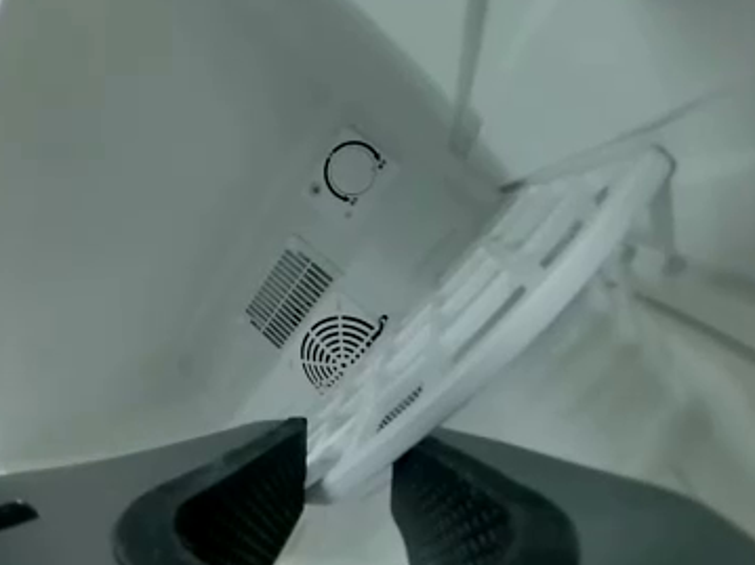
Prompt: Estimate the round fan grille's real width, not how big it looks in the image. In metres, please.
Response: Just about 0.045 m.

Prompt: How far does the camera sit from the round fan grille? In metres, please.
Response: 0.254 m or so.

